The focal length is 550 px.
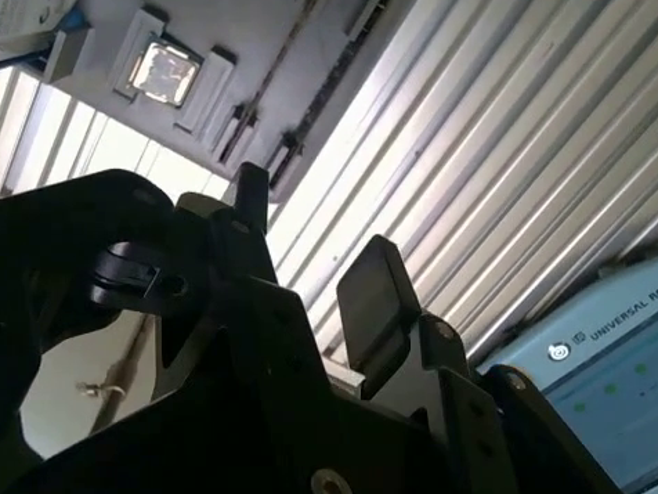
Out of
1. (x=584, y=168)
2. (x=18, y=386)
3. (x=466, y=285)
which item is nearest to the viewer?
(x=18, y=386)

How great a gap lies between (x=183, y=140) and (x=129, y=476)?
322mm

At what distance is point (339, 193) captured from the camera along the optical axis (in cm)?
39.1

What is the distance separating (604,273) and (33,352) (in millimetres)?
425

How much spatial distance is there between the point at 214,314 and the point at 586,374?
0.420m

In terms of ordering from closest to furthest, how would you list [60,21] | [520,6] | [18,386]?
[18,386], [60,21], [520,6]

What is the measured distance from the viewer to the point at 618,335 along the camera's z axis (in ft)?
1.377

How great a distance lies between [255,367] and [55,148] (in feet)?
1.153

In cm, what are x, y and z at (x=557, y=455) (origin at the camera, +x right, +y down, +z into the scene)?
(3.9, 3.6, 9.6)

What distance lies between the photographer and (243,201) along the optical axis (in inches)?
4.95

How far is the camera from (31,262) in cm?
7.9

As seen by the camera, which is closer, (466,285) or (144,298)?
(144,298)

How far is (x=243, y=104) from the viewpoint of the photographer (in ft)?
1.148

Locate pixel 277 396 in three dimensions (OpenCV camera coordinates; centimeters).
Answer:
(-0.7, 2.0, 7.2)

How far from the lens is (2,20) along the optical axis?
242mm

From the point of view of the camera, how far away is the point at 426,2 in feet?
1.100

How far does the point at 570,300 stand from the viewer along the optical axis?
0.415 m

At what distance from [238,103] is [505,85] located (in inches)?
6.83

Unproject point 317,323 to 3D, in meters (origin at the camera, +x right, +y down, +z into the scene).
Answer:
(-0.010, 0.061, 0.442)

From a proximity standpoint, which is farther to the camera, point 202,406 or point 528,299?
point 528,299

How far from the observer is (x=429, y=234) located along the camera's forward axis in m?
0.409

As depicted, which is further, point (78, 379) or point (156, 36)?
point (78, 379)

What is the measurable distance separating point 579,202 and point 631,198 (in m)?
0.036
